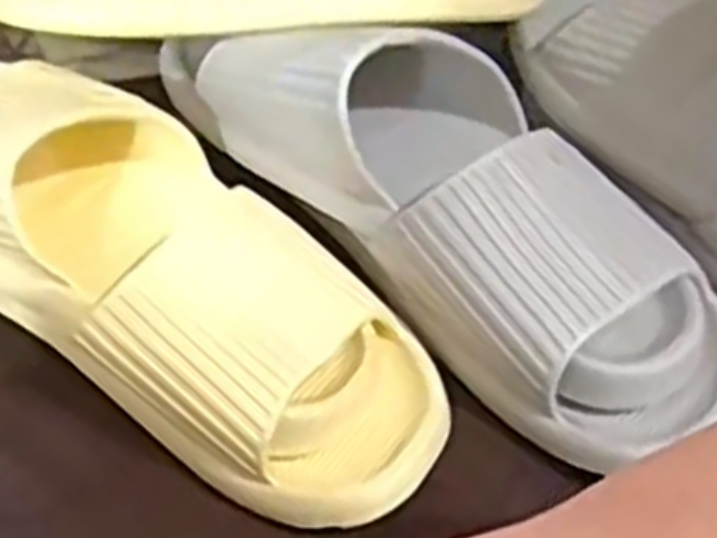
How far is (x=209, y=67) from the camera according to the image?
0.506m

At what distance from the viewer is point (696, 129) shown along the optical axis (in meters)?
0.485

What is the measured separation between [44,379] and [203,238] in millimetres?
93

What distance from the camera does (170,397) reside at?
431 mm

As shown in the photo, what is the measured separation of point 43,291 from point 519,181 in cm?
19.2

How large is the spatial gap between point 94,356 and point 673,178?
25.3cm

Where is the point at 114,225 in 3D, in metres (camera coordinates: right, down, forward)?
(-0.104, -0.019, 0.490)

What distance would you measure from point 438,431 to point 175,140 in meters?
0.170

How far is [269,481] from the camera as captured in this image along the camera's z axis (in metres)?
0.426

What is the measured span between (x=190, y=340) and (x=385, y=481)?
91mm

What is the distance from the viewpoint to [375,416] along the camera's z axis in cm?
44.0

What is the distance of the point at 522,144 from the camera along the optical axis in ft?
1.562

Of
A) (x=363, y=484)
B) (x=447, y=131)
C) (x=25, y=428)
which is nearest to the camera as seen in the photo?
(x=363, y=484)

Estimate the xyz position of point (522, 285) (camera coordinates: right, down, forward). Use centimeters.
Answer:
(6.3, 0.6, 44.8)

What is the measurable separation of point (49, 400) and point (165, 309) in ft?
0.265

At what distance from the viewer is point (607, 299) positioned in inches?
17.66

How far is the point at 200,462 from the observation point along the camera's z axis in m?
0.427

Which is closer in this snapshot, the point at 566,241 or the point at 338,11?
the point at 566,241

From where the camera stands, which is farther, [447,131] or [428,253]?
[447,131]

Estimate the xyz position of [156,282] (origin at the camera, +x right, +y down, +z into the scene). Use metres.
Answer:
(-0.078, 0.005, 0.446)

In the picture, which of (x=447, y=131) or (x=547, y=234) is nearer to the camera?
(x=547, y=234)

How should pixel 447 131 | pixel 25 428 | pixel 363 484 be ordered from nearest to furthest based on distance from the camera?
1. pixel 363 484
2. pixel 25 428
3. pixel 447 131

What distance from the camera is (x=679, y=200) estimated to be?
496 mm
